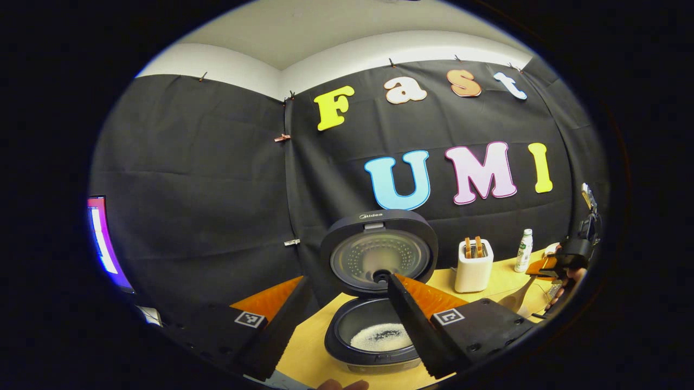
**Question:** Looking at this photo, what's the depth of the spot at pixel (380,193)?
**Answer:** 84 cm or so.

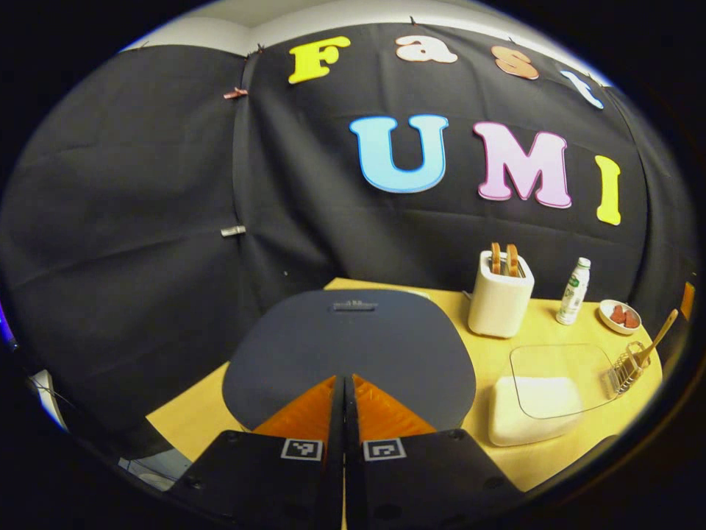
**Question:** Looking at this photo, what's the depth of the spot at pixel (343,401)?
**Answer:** 11 cm or so.

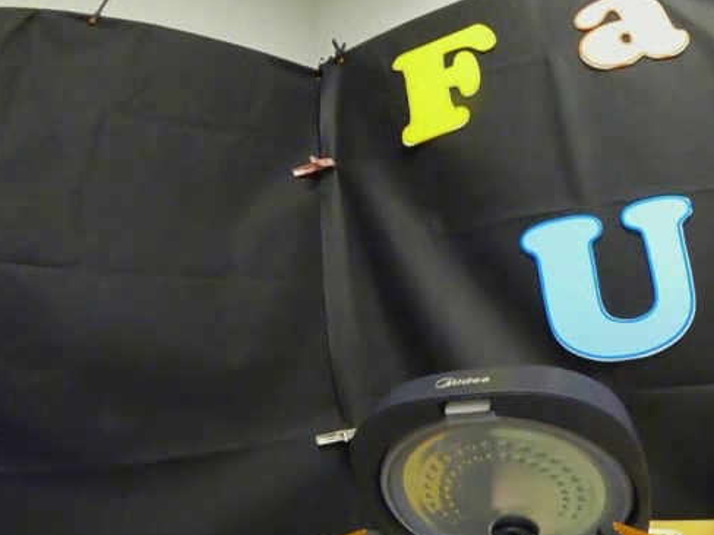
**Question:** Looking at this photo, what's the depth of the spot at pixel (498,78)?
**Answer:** 95 cm or so.

